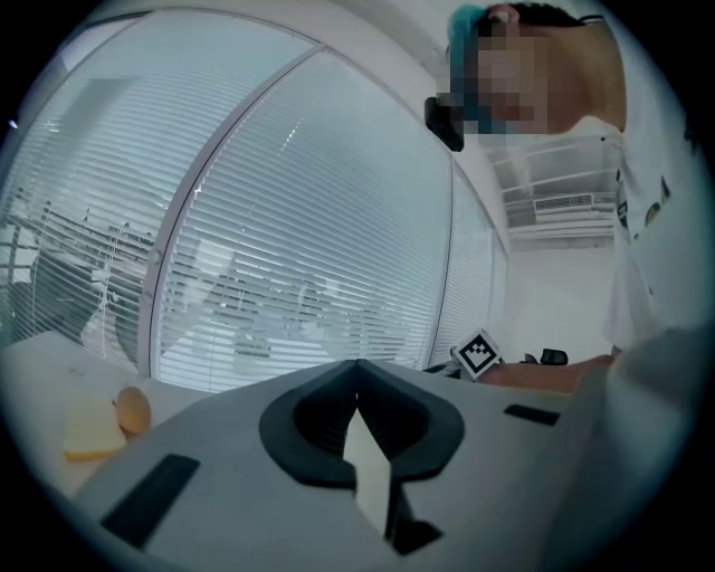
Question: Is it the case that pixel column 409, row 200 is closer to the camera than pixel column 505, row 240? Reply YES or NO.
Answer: YES.

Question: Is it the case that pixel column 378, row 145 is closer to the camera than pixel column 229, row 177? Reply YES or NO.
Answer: NO.

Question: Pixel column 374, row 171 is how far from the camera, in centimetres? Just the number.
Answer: 57.8

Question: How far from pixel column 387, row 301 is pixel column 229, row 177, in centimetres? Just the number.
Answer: 62.5

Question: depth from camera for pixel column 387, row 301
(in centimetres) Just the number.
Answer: 62.8

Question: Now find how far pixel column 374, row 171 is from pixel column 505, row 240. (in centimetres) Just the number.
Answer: 246.3

